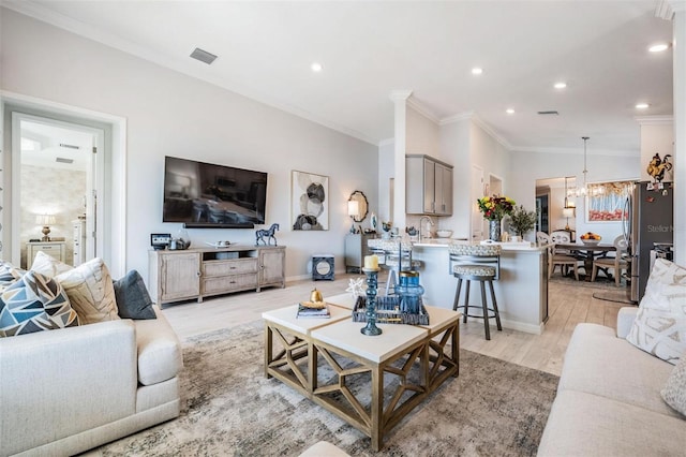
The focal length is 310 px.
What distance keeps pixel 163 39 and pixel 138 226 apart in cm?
226

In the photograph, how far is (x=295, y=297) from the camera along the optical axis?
14.5 feet

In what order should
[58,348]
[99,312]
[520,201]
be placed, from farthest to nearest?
[520,201]
[99,312]
[58,348]

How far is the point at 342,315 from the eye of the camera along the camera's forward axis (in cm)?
203

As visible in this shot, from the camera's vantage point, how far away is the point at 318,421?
1.63 m

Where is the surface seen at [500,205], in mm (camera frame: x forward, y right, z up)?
(3477, 1774, 260)

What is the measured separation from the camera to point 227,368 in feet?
7.28

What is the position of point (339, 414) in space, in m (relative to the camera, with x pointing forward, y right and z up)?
(1.61, -0.02, -0.97)

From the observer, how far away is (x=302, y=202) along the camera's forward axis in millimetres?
5844

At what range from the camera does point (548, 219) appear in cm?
977

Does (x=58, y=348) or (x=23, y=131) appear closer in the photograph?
(x=58, y=348)

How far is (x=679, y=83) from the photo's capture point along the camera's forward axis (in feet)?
7.75

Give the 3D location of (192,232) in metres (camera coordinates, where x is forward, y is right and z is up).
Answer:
(4.40, -2.15, -0.05)

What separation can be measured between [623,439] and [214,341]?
8.86ft

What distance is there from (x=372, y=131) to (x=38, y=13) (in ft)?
17.2

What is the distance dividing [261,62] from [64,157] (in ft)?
14.6

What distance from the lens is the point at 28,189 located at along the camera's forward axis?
232 inches

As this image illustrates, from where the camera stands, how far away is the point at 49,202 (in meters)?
5.93

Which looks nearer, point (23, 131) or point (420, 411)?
point (420, 411)

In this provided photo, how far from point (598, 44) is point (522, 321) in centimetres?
306

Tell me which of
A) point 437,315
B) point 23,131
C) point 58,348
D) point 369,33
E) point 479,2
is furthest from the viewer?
point 23,131

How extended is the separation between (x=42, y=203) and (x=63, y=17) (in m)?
4.14

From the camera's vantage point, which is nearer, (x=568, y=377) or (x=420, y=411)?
(x=568, y=377)
